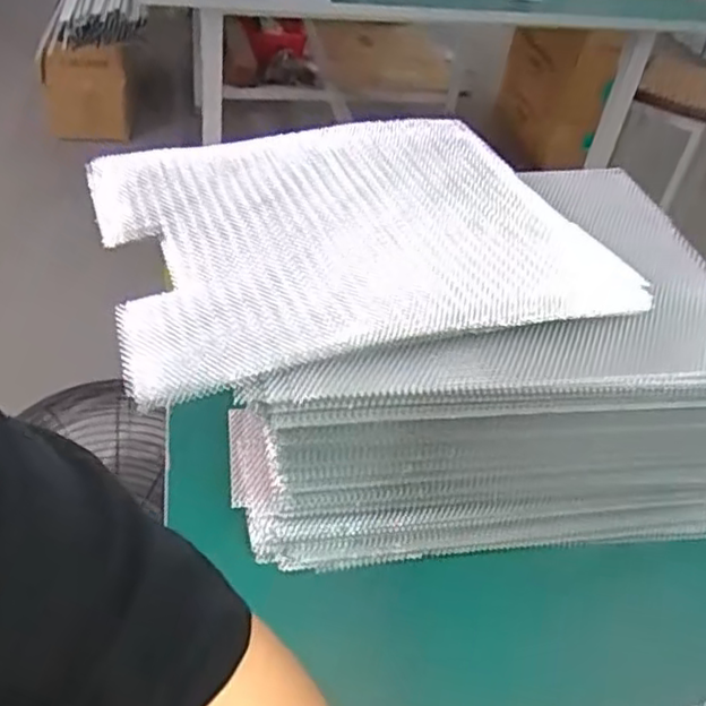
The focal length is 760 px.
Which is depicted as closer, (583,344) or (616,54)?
(583,344)

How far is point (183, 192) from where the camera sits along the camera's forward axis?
55.2cm

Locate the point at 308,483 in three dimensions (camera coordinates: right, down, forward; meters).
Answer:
(-0.028, 0.080, 0.468)

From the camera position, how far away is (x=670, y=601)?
567 millimetres

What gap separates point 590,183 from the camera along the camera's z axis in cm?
64.6

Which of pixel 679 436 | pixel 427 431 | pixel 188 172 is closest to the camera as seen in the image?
pixel 427 431

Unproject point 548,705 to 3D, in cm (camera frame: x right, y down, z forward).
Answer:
(14.3, 25.8, 56.7)

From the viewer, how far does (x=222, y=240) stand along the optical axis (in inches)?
20.32

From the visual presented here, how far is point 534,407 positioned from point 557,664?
0.241m

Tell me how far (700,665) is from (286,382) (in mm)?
368

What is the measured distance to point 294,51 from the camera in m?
2.740

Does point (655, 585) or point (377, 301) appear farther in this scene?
point (655, 585)

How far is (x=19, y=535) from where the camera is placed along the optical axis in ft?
0.830

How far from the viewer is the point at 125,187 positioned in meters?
0.541

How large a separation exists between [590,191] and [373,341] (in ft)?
0.986

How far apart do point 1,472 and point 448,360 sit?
0.263 metres

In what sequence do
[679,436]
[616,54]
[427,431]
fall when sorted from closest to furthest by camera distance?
[427,431], [679,436], [616,54]

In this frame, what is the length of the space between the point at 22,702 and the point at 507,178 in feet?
1.606

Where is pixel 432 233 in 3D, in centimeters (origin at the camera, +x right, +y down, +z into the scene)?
(5.5, -8.3, 53.3)

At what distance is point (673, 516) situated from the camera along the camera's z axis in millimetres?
561

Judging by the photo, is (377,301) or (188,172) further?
(188,172)

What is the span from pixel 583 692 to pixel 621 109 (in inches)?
64.02

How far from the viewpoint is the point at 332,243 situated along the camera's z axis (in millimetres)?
514
